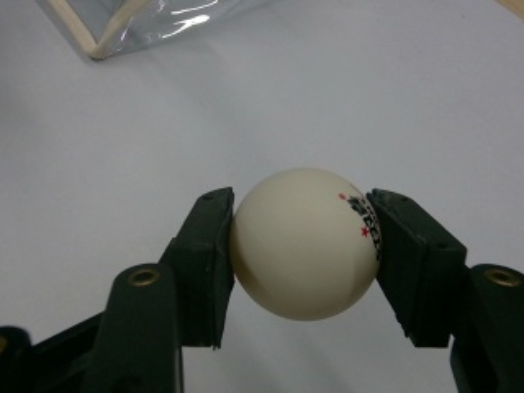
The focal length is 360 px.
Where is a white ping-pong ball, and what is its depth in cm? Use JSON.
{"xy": [303, 244], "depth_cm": 7.3}
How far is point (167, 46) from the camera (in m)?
0.251
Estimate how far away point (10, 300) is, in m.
0.161
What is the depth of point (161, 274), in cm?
6.6
